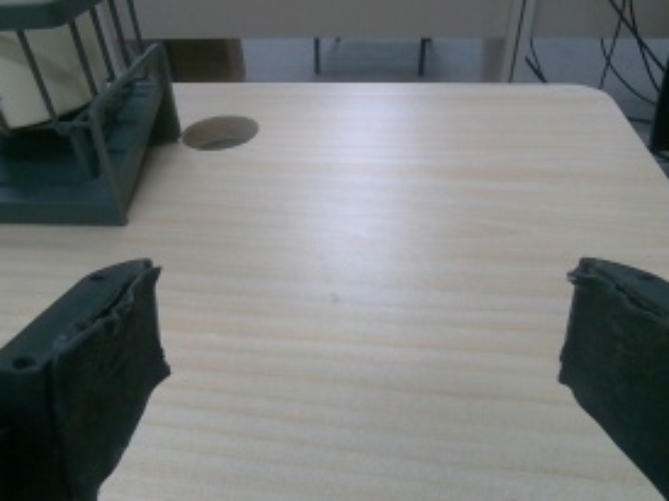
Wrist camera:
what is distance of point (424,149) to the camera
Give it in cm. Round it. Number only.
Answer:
31
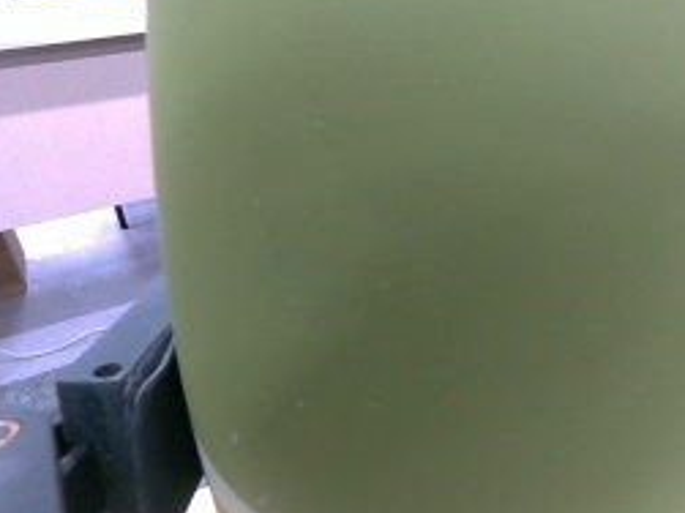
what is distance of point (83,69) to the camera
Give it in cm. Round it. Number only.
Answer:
123
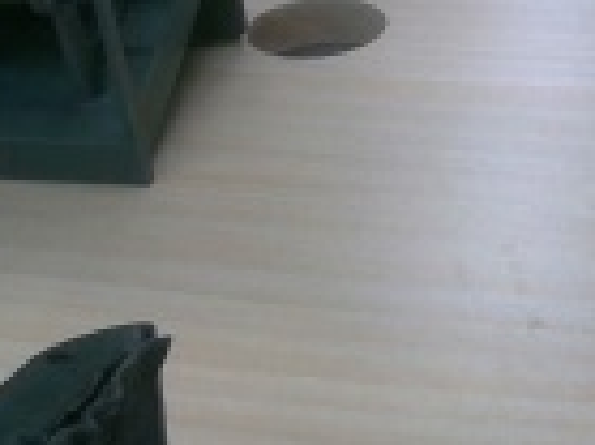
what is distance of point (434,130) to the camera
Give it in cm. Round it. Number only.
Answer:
28
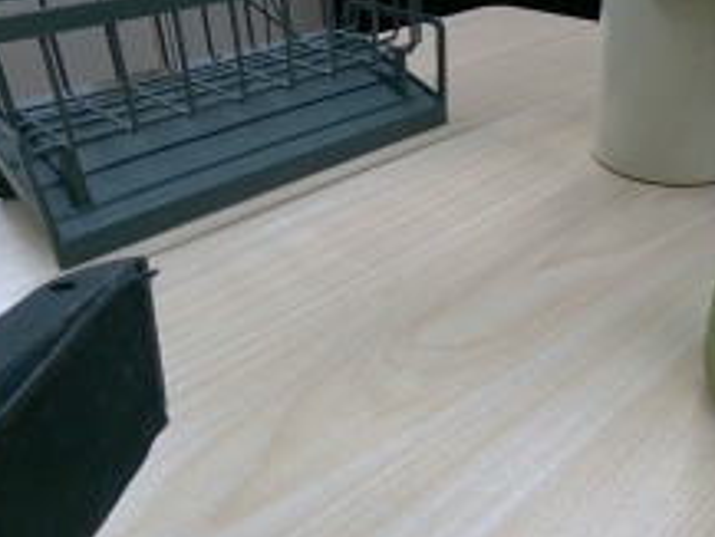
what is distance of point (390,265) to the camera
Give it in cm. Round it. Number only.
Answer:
30
